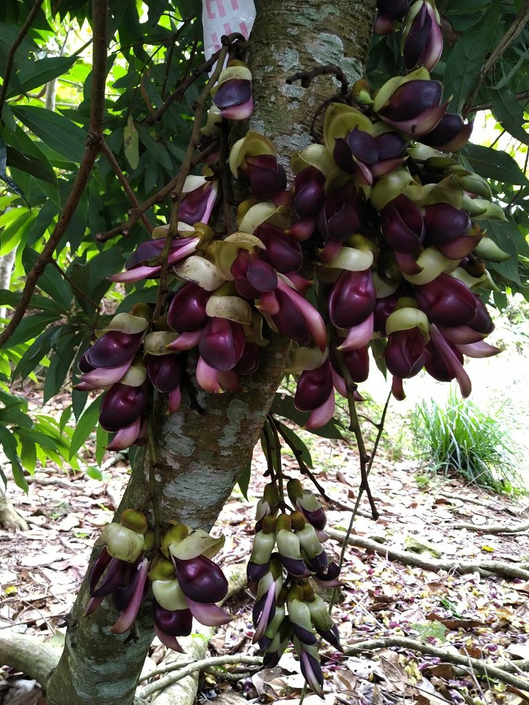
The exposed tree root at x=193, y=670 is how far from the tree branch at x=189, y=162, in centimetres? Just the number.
73.9
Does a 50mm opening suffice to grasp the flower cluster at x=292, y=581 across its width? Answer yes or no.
no
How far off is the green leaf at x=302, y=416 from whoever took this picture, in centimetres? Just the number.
78.1
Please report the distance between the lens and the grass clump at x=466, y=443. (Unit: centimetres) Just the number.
268.8
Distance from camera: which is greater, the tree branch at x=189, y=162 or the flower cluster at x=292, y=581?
flower cluster
